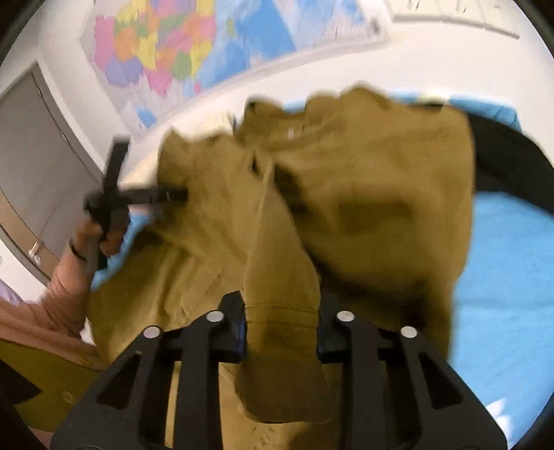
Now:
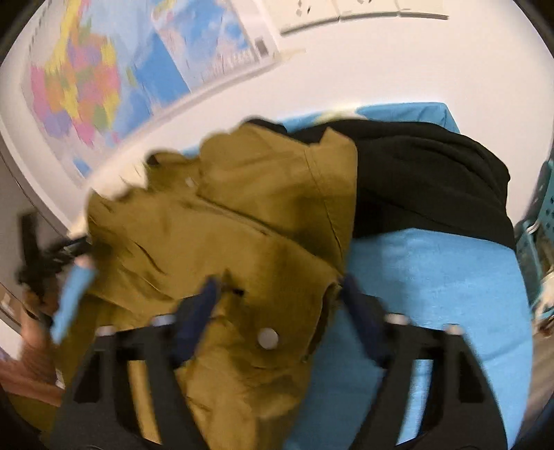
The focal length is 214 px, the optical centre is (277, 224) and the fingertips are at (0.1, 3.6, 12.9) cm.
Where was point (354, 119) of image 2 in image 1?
[449, 106]
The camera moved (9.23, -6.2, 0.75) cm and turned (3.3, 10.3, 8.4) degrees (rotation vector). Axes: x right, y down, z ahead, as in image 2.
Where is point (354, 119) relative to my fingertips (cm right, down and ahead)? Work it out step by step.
Same point in image 1: (449, 106)
Lens distortion: too large to triangulate
Depth ~ 23.6 cm
Right of the camera ~ 9.7 cm
Down from the camera ~ -13.4 cm
From the fingertips = (right, down, depth) - fingertips = (9.7, -13.4, 23.6) - (0.1, 3.6, 12.9) = (9.6, -17.0, 10.7) cm
Is that point where the fingertips would close? no
